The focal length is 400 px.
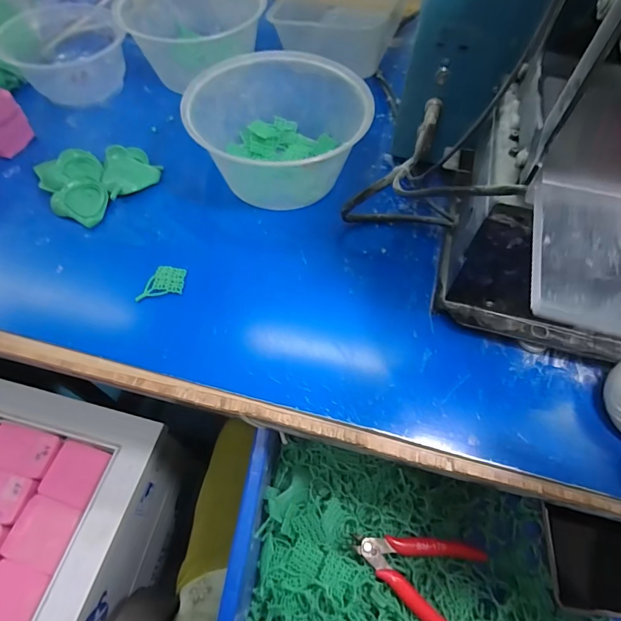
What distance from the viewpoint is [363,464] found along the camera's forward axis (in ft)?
1.270

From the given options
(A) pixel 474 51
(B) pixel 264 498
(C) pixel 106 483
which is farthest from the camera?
(C) pixel 106 483

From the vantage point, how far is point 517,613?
340mm

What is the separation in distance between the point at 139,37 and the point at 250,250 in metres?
0.302

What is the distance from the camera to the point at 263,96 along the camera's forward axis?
418 mm

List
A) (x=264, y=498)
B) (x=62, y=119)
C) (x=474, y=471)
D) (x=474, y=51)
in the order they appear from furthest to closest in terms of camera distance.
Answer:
(x=62, y=119) > (x=264, y=498) > (x=474, y=51) > (x=474, y=471)

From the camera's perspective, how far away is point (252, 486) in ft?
1.094

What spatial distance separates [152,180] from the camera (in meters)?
0.404

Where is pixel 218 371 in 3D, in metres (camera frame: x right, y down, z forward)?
(-0.071, 0.047, 0.306)

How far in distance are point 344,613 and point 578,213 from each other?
13.52 inches

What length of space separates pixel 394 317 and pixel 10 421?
44.3 centimetres

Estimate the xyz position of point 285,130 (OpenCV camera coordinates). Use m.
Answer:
(-0.027, -0.195, 0.431)

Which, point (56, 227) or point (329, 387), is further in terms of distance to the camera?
point (56, 227)

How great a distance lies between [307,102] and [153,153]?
0.567ft

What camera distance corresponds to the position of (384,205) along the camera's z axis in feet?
1.303

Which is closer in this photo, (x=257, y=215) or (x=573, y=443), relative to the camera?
(x=573, y=443)

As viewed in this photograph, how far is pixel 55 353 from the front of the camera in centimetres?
31.2

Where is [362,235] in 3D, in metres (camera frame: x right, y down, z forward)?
(0.049, -0.071, 0.377)

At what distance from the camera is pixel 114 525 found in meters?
0.386

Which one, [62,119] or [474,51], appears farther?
[62,119]

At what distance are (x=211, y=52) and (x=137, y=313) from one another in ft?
1.187

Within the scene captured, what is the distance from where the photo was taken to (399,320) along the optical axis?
329mm

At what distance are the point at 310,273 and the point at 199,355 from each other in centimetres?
11.9
